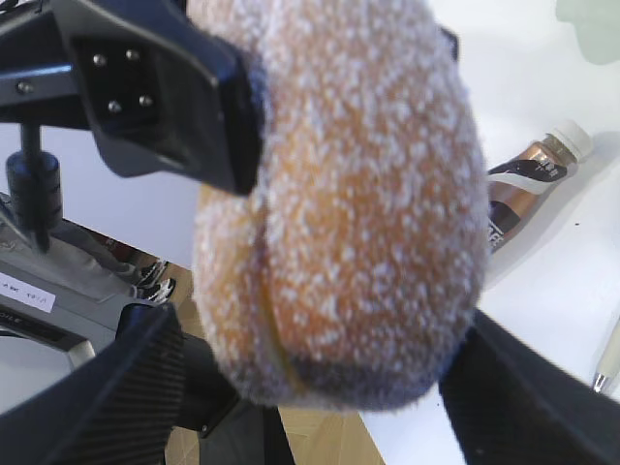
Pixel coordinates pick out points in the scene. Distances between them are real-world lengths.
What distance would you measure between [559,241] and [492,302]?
2.81 inches

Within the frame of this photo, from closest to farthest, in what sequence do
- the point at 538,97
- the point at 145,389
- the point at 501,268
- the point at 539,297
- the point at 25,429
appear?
1. the point at 25,429
2. the point at 145,389
3. the point at 539,297
4. the point at 501,268
5. the point at 538,97

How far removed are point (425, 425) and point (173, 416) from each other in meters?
0.33

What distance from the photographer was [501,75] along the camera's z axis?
0.51m

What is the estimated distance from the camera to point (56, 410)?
0.241 ft

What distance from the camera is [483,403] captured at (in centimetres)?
9.3

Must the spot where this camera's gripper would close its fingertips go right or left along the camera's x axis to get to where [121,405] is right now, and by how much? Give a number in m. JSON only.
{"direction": "left", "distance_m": 0.032}

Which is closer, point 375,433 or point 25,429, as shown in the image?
point 25,429

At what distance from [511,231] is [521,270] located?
0.109 ft

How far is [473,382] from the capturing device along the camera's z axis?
0.10 metres

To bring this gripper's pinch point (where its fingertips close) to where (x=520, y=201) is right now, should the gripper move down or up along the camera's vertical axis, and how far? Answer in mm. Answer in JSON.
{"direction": "up", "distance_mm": 35}

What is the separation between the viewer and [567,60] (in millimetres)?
450

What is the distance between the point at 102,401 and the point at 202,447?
0.54 meters

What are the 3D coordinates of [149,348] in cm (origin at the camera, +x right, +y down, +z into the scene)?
(-3.3, 2.7, 9.6)

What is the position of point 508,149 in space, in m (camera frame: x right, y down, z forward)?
(0.187, -0.061, 0.456)

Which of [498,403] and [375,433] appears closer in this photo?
[498,403]

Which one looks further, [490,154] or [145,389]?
[490,154]

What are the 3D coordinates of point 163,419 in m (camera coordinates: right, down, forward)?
(-0.032, 0.045, 0.105)

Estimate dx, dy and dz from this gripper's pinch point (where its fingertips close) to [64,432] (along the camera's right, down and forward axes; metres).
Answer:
(-0.034, 0.005, -0.054)

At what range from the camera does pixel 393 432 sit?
408 millimetres

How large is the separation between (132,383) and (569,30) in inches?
20.22

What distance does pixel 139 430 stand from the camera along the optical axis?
9.2 cm

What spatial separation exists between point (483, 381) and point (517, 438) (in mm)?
15

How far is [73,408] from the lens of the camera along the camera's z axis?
74 mm

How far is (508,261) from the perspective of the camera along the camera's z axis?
404 mm

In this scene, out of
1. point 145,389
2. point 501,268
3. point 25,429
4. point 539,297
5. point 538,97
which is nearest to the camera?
point 25,429

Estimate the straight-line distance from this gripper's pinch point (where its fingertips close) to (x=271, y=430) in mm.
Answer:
446
